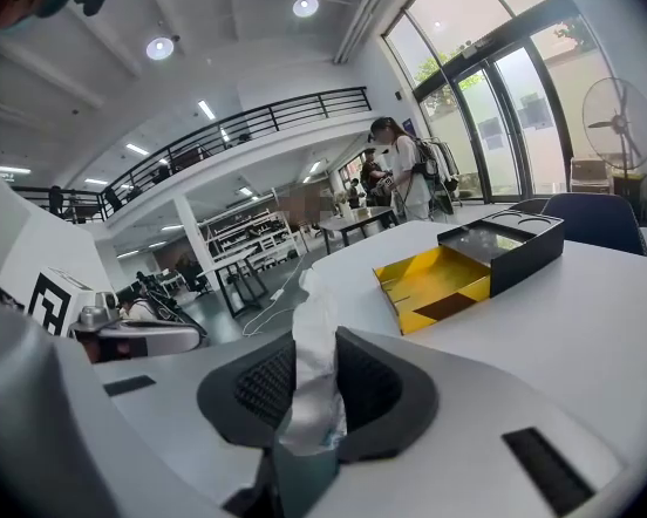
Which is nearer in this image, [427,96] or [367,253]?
[367,253]

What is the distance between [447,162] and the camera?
2.630 meters

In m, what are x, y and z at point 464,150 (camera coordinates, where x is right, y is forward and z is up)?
(2.764, 2.534, 2.044)

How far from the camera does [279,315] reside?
76.29 inches

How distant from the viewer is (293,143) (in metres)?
3.394

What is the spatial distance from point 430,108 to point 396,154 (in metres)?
3.021

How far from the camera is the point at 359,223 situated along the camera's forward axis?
4.953 feet

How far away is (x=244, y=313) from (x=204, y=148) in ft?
12.542

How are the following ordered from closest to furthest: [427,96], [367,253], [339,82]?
[367,253] → [427,96] → [339,82]

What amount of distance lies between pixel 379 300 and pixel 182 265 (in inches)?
219.01

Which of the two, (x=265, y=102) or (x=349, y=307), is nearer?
(x=349, y=307)

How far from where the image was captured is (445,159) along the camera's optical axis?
2616mm

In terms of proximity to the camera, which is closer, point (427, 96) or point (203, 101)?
point (427, 96)

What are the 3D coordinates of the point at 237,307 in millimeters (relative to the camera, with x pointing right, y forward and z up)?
(-1320, 2556, -765)

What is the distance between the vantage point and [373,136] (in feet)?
4.839

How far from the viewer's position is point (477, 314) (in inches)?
9.63

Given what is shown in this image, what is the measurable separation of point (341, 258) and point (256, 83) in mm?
5180

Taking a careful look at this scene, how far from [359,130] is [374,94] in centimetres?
124.6

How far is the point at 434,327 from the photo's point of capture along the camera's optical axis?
27.0 centimetres

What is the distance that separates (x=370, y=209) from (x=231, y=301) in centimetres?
270.4

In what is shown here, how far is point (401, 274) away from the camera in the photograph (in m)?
0.446

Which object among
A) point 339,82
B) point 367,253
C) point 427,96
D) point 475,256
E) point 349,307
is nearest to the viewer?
point 475,256

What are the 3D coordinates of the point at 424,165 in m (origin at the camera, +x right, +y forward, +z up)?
(0.894, 1.307, 0.801)
